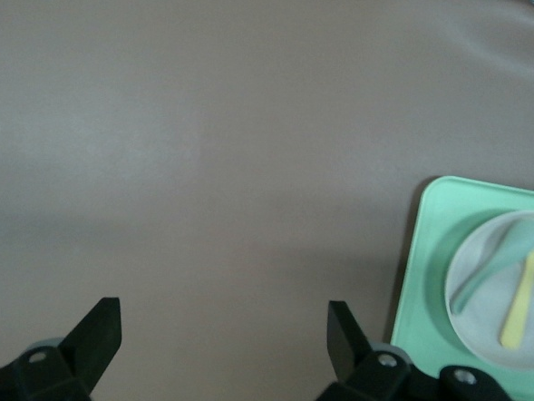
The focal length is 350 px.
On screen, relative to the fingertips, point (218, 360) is lower.
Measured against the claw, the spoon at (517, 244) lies right.
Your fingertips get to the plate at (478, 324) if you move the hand 30.9 centimeters right, 14.0 centimeters down and 27.6 centimeters forward.
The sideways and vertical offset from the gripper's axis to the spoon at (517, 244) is 35.2 centimeters right and 3.4 centimeters down.
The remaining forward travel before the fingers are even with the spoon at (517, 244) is 27.5 centimeters.
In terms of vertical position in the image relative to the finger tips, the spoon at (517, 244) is further up.
